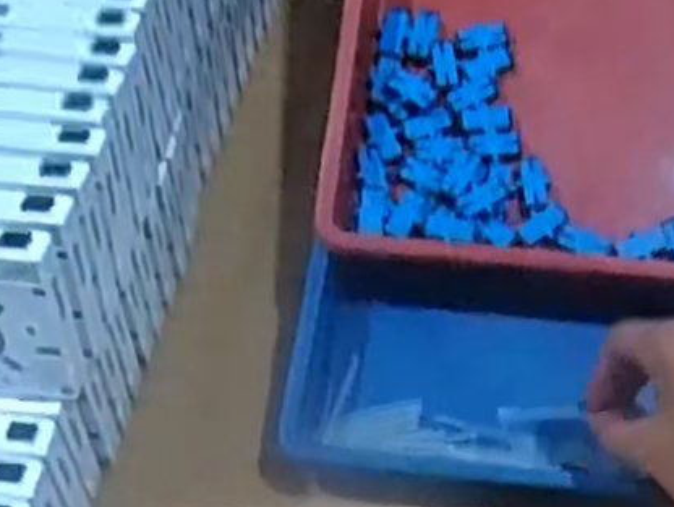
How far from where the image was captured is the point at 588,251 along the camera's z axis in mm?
635

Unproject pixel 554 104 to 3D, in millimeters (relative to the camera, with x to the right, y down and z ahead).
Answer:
(131, -90, 672)

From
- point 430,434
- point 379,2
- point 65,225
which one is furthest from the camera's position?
point 379,2

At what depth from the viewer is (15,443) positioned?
53.5 centimetres

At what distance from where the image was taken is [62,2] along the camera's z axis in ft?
1.971

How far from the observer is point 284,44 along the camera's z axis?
0.834 metres

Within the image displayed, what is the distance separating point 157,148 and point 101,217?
0.303 ft

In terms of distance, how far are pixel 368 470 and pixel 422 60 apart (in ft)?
0.802

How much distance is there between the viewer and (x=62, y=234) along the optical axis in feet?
1.674

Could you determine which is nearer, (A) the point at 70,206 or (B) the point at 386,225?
(A) the point at 70,206

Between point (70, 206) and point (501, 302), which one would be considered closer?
point (70, 206)

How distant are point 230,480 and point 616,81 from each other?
0.323 metres

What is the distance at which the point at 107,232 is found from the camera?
0.561 meters

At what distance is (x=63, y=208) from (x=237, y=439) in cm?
17.9

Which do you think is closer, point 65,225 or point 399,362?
point 65,225

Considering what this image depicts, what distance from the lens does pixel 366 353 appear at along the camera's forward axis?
2.074 feet

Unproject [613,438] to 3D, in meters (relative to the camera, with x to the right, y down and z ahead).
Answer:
(0.131, 0.088, 0.521)

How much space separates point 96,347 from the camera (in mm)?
568

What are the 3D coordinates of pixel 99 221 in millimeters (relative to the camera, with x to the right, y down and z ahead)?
(-109, -15, 546)

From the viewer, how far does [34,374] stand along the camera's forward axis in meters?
0.536

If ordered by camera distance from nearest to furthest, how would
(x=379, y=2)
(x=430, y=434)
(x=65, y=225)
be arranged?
1. (x=65, y=225)
2. (x=430, y=434)
3. (x=379, y=2)

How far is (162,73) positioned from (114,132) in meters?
0.080

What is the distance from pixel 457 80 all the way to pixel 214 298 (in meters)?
0.196
